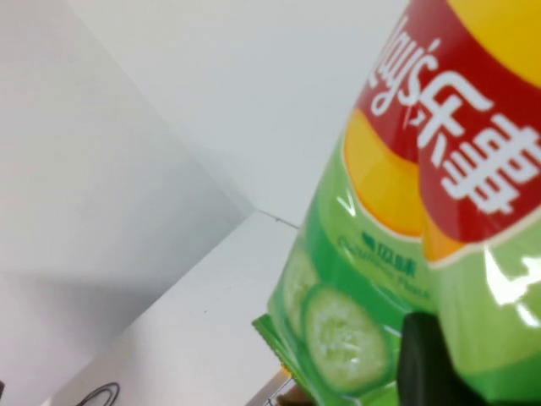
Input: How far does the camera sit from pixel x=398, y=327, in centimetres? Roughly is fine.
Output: 13cm.
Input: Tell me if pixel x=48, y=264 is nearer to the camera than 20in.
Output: No.
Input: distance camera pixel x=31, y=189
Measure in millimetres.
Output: 1100mm.
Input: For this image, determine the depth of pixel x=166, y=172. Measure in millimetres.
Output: 1199mm.
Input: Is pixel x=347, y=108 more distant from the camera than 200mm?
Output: Yes.
